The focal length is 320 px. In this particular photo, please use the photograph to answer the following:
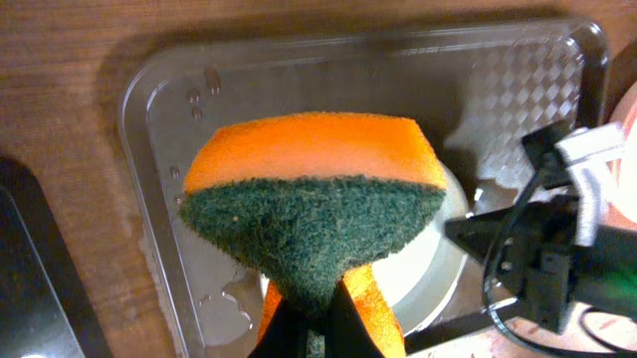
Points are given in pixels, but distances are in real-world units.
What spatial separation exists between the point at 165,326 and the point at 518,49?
0.381 m

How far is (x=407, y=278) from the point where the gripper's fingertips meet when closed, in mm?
243

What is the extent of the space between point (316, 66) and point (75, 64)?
0.509ft

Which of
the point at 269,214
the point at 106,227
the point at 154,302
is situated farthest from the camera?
the point at 154,302

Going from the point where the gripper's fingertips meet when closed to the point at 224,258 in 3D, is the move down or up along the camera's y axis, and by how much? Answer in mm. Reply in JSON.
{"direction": "down", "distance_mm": 29}

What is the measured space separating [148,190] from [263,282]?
117 mm

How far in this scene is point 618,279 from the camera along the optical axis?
19.8 cm

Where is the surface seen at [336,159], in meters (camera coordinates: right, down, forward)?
(0.004, -0.004, 0.069)

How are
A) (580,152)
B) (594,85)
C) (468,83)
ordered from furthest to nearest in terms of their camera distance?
(594,85) → (468,83) → (580,152)

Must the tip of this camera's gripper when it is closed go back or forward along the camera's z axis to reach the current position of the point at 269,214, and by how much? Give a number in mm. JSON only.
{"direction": "back", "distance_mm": 27}

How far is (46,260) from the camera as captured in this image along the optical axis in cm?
21.7

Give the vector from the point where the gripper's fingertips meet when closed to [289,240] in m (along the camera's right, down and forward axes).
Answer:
(-0.006, -0.020, -0.024)

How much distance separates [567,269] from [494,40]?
0.623 feet

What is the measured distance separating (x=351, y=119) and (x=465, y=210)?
26.0 cm

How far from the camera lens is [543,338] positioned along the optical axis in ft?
1.320

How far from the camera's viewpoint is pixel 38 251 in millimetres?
215

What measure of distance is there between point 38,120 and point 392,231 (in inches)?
9.32

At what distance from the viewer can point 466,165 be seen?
0.298 metres

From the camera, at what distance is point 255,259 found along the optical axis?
0.075 metres

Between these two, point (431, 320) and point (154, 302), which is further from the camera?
point (431, 320)

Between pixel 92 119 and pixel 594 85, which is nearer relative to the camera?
pixel 92 119

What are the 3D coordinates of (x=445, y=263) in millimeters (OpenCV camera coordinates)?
(123, 81, 314)

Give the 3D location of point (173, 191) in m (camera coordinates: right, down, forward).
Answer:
(-0.106, 0.009, 0.233)

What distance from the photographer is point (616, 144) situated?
0.203 metres

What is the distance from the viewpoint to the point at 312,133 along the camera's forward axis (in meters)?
0.072

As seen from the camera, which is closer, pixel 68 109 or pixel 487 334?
pixel 68 109

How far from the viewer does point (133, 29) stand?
20.3 centimetres
